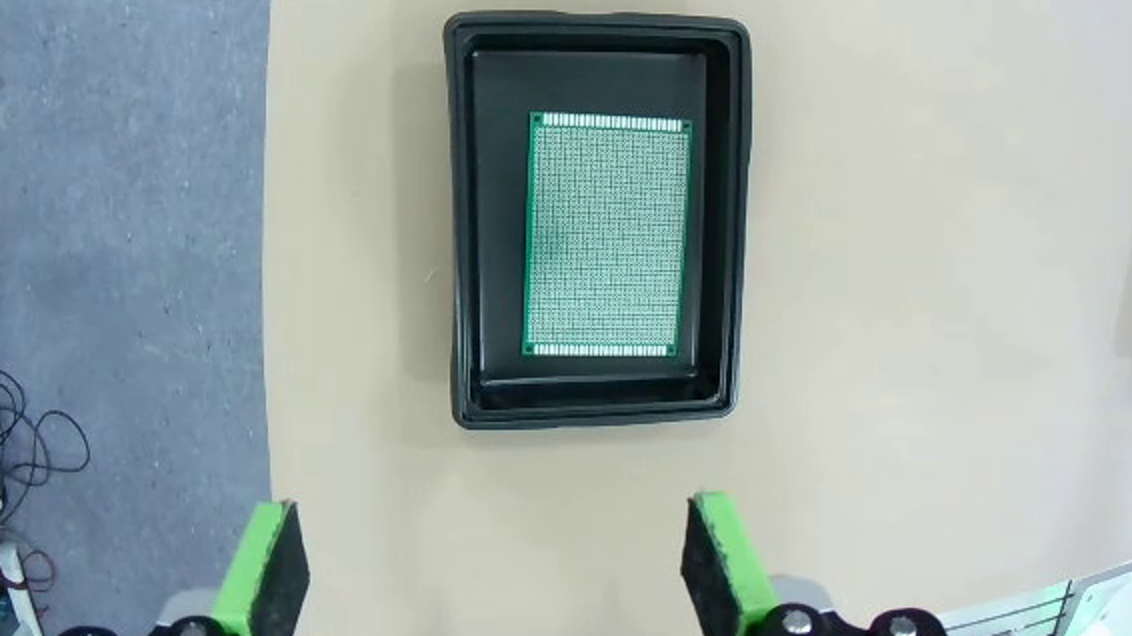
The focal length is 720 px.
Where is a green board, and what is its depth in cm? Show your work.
Pixel: (607, 207)
Edge pixels: (602, 355), (611, 117)
Size in the image = sqrt((611 - 602)^2 + (355 - 117)^2) = 238 px
Real size ≈ 11.8 cm
Depth = focal length * real size / size in the image = 720 * 11.8 / 238 = 35.7 cm
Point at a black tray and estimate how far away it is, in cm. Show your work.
Pixel: (515, 63)
Edge pixels: (597, 17), (597, 423)
Size in the image = 423 - 17 = 406 px
Real size ≈ 18.8 cm
Depth = focal length * real size / size in the image = 720 * 18.8 / 406 = 33.3 cm
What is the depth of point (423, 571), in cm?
38.8
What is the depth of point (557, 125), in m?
0.34
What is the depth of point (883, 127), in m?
0.34
